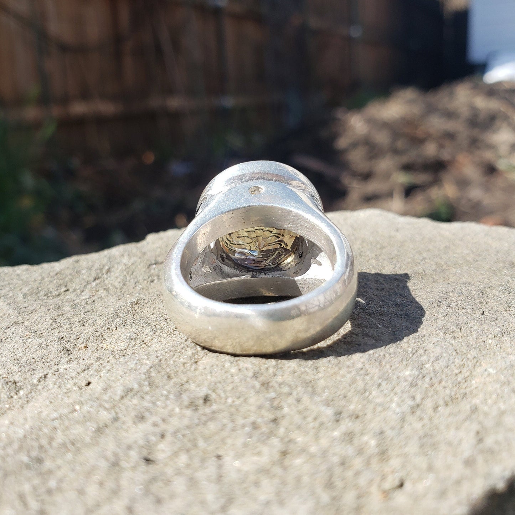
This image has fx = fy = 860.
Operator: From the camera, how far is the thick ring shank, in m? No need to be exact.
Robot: 0.10
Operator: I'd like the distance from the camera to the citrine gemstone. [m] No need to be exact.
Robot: 0.12
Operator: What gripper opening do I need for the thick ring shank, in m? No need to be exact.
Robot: 0.02
